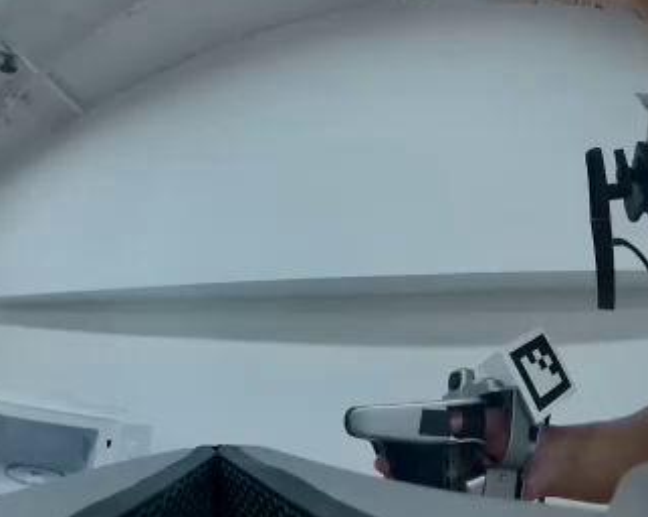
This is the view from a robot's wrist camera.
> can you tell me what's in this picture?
it's a wide-angle view of a pale room with a hand in a grey and black device that has a square black-and-white marker on it, plus some black equipment at the right edge.
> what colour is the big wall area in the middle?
it's a pale bluish white.
> Give the depth of the point at [301, 211] relative to the camera. Roughly is fine. Reply in plain English.
1009 mm, roughly.
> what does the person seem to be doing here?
they seem to be working a hand-held gripper device near a white surface.
